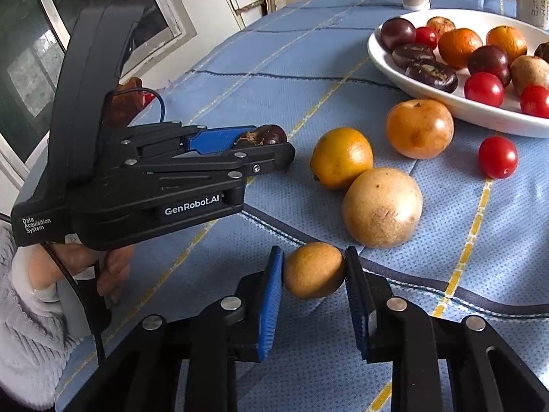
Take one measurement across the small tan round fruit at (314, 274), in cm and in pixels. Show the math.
True size ~ 2.6 cm
Edges: (313, 242), (315, 299)
Size in the image = sqrt((315 - 313)**2 + (299 - 242)**2) = 57 px
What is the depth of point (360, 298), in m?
0.083
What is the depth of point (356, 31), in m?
0.356
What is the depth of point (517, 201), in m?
0.129
